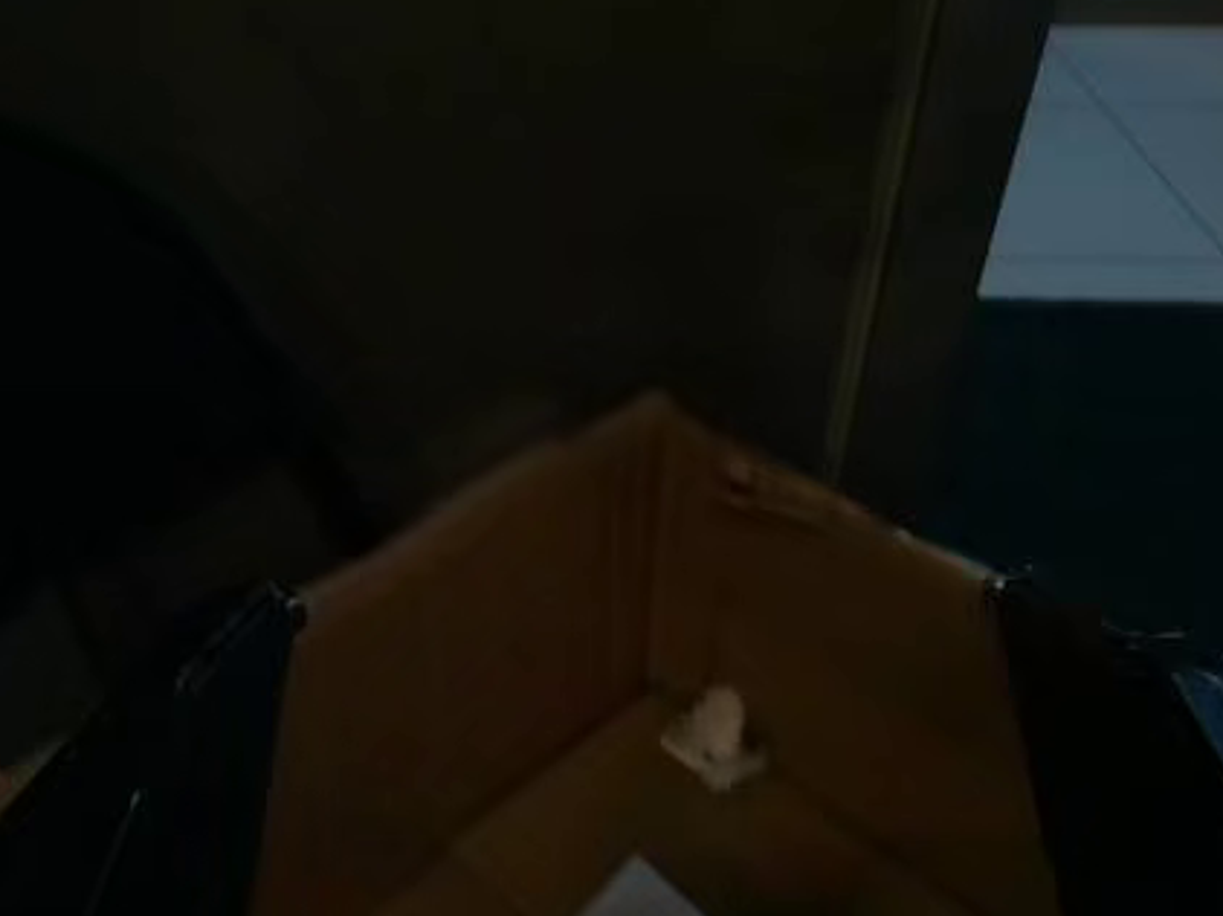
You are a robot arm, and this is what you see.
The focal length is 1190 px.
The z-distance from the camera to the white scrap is 529 mm.
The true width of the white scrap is 39 mm.
